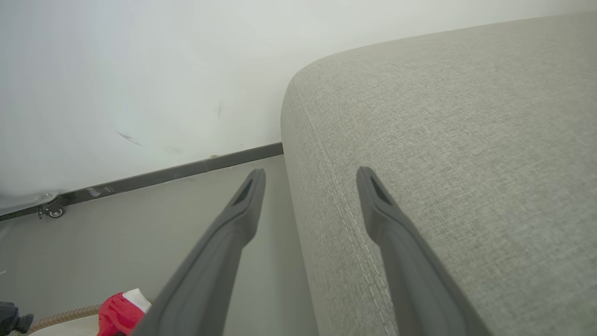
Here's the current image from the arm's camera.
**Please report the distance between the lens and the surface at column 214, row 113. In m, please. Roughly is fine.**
0.63 meters.

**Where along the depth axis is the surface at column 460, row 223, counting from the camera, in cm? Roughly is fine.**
13 centimeters.

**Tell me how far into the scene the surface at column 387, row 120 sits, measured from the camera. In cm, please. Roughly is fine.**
19 centimeters.

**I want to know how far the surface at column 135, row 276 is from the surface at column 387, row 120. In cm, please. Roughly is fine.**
62 centimeters.

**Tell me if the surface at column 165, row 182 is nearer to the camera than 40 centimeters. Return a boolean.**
False

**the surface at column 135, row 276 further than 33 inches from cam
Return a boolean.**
False

